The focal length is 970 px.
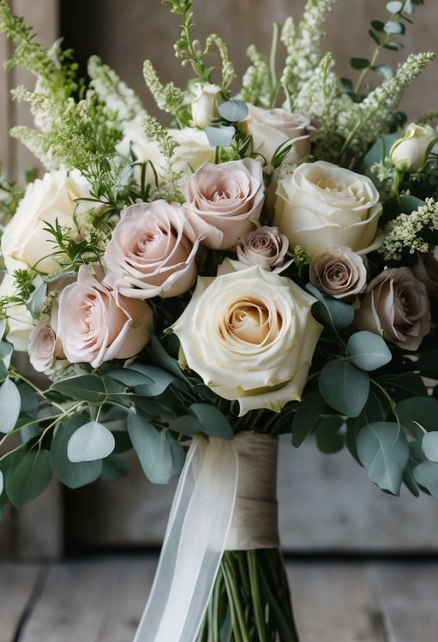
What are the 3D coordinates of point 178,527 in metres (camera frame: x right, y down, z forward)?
(-0.04, 0.21, 1.01)

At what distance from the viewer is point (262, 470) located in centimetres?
101

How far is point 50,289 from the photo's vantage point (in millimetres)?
899

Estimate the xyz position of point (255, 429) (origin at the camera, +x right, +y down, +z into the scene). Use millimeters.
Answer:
(37, 111, 999)

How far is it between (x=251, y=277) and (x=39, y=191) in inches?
9.2

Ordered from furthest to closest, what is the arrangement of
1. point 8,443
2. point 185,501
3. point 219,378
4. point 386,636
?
point 8,443 → point 386,636 → point 185,501 → point 219,378

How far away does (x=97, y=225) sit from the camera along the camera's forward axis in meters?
0.90

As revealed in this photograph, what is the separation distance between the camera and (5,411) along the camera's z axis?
95 centimetres

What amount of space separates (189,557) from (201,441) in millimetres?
115

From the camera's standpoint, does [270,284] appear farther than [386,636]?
No

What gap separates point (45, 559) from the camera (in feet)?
5.60

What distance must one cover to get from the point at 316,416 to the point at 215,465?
0.14 m

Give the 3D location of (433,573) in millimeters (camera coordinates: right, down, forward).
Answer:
(367, 431, 1680)

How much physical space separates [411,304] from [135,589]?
89 centimetres

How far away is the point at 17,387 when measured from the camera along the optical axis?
97 centimetres

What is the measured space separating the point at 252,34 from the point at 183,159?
2.72 feet

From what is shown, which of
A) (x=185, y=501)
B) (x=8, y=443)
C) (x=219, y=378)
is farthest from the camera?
(x=8, y=443)

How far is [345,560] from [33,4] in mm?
1099

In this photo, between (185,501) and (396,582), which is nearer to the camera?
(185,501)

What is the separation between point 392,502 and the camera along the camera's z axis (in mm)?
1735

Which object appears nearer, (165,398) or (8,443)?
(165,398)

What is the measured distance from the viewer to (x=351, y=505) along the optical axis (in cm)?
174

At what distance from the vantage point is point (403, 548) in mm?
1743
